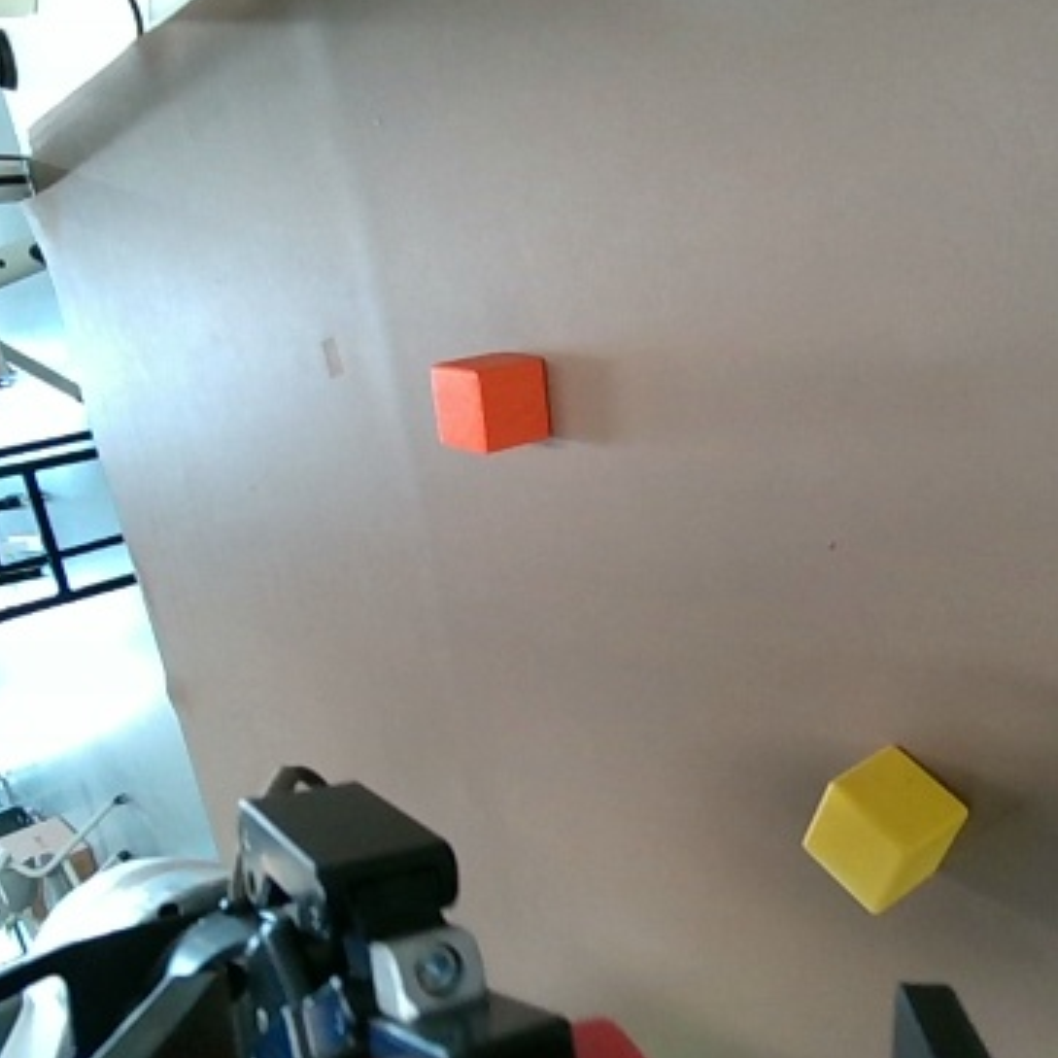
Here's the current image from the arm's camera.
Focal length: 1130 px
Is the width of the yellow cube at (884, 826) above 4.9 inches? No.
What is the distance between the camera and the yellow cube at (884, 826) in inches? Roughly 20 inches.
